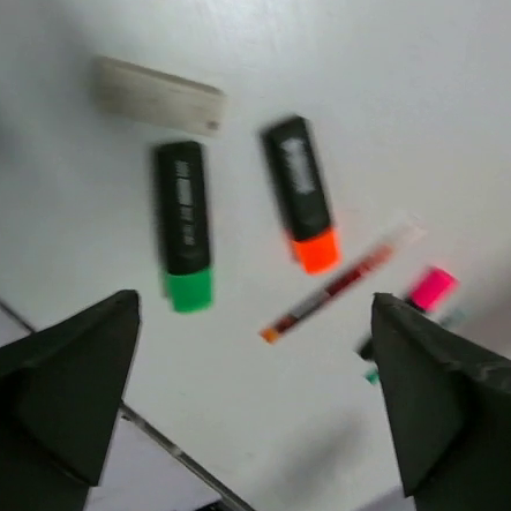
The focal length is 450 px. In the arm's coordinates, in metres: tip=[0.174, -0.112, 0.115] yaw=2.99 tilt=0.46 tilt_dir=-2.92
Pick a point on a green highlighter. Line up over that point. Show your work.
Green highlighter: pixel (183, 226)
Where the gripper would land: (177, 166)
Error right in the picture ≈ -0.002 m
Error up in the picture ≈ -0.034 m
Picture right, in the arm's axes = (cos(yaw), sin(yaw)) = (cos(2.99), sin(2.99)) = (-0.989, 0.151)
Picture up, in the arm's axes = (-sin(yaw), cos(yaw)) = (-0.151, -0.989)
Move = error right × picture right + error up × picture up = -0.002 × (-0.989, 0.151) + (-0.034) × (-0.151, -0.989) = (0.007, 0.033) m
New position = tip + move = (0.174, -0.112) + (0.007, 0.033) = (0.181, -0.079) m
Length of the move = √(0.007² + 0.033²) = 0.034 m
Lined up to begin with (within 0.02 m)? 0.034 ≥ 0.02, so no
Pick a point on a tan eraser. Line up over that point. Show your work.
Tan eraser: pixel (160, 94)
Where the gripper would land: (177, 166)
Error right in the picture ≈ -0.001 m
Error up in the picture ≈ 0.034 m
Picture right, in the arm's axes = (cos(yaw), sin(yaw)) = (cos(2.99), sin(2.99)) = (-0.989, 0.151)
Picture up, in the arm's axes = (-sin(yaw), cos(yaw)) = (-0.151, -0.989)
Move = error right × picture right + error up × picture up = -0.001 × (-0.989, 0.151) + 0.034 × (-0.151, -0.989) = (-0.004, -0.034) m
New position = tip + move = (0.174, -0.112) + (-0.004, -0.034) = (0.170, -0.146) m
Length of the move = √((-0.004)² + (-0.034)²) = 0.034 m
Lined up to begin with (within 0.02 m)? 0.034 ≥ 0.02, so no
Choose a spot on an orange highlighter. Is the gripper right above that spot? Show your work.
Orange highlighter: pixel (301, 194)
Where the gripper would land: (177, 166)
Error right in the picture ≈ 0.064 m
Error up in the picture ≈ -0.031 m
Picture right, in the arm's axes = (cos(yaw), sin(yaw)) = (cos(2.99), sin(2.99)) = (-0.989, 0.151)
Picture up, in the arm's axes = (-sin(yaw), cos(yaw)) = (-0.151, -0.989)
Move = error right × picture right + error up × picture up = 0.064 × (-0.989, 0.151) + (-0.031) × (-0.151, -0.989) = (-0.059, 0.040) m
New position = tip + move = (0.174, -0.112) + (-0.059, 0.040) = (0.115, -0.072) m
Length of the move = √((-0.059)² + 0.040²) = 0.071 m
Lined up (within 0.02 m)? 0.071 ≥ 0.02, so no
